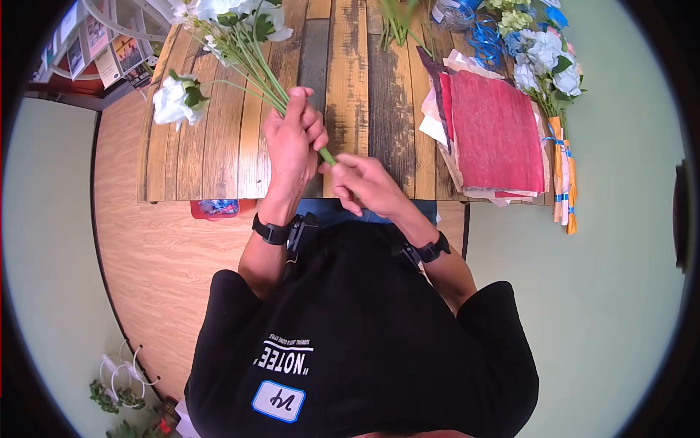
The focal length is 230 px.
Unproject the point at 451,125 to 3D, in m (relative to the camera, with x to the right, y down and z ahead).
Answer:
(0.197, -0.173, 0.374)

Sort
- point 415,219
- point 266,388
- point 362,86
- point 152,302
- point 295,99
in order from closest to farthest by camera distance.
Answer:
point 266,388 → point 295,99 → point 415,219 → point 362,86 → point 152,302

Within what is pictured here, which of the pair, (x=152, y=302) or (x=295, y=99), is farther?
(x=152, y=302)

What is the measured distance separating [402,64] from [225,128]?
14.84 inches

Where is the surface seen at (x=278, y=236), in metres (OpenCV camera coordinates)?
(-0.102, 0.030, 0.321)

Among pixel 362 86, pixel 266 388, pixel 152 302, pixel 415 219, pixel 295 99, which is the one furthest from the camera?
pixel 152 302

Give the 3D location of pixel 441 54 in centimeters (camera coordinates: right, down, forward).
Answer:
(20.6, -35.4, 36.8)

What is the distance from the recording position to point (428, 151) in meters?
0.39

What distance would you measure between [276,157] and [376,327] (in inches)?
9.26

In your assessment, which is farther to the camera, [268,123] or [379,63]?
[379,63]

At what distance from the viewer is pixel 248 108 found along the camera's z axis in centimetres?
37.1

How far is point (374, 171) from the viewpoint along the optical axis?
0.32m

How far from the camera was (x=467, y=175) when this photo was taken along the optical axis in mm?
387

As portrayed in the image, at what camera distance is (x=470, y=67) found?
37.0 cm

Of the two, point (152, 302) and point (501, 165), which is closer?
point (501, 165)

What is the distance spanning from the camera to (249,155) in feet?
1.25

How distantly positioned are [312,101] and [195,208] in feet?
2.77

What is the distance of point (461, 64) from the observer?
0.37 meters

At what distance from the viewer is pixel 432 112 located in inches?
14.83

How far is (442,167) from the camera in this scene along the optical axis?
396 millimetres

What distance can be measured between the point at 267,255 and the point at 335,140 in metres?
0.23

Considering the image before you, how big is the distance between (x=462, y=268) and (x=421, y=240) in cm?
10.5

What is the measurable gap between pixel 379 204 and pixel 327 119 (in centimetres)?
18.8
